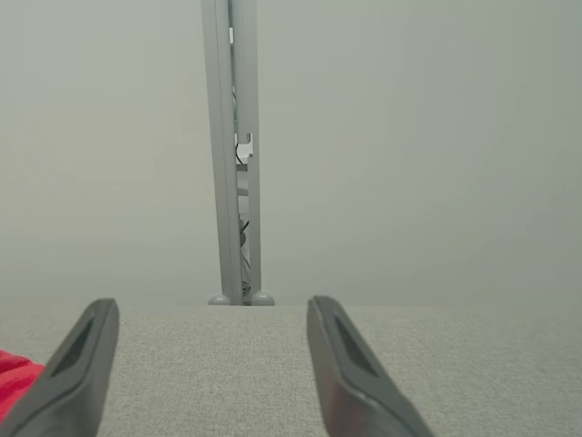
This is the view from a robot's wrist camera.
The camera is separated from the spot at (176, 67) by 26.2 in.
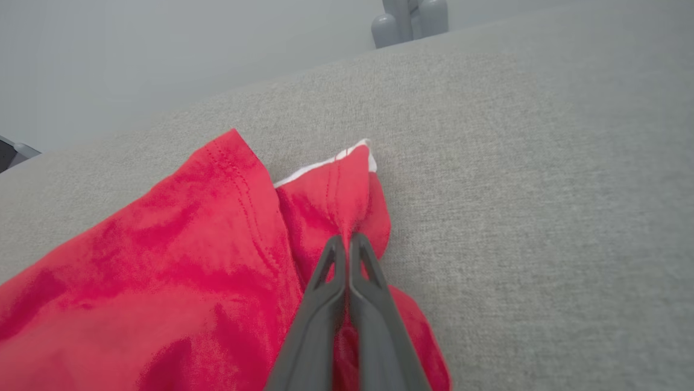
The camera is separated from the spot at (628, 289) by 3.7 in.
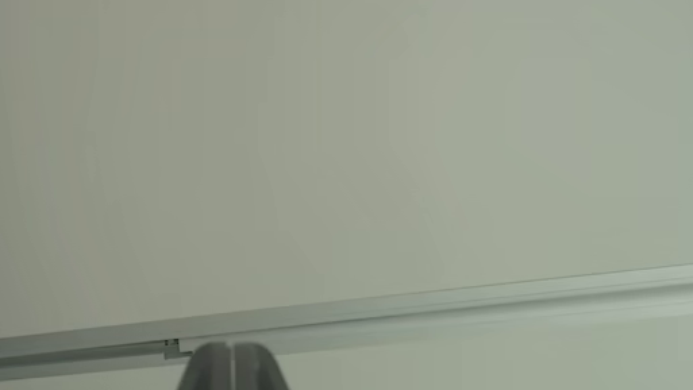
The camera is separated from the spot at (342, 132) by 27.7 in.
